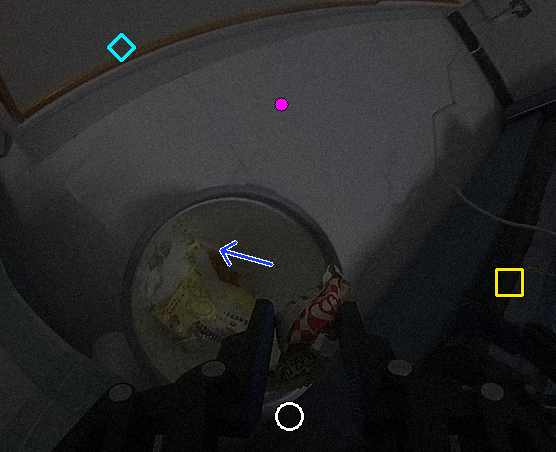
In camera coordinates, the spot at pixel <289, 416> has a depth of 40.7 centimeters.
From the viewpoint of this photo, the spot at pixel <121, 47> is 30.9 centimeters away.
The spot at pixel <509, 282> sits 34.6 centimeters from the camera.
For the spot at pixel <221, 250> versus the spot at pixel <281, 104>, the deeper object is the spot at pixel <281, 104>.
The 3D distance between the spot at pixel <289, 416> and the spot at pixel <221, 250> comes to 27.5 centimeters.
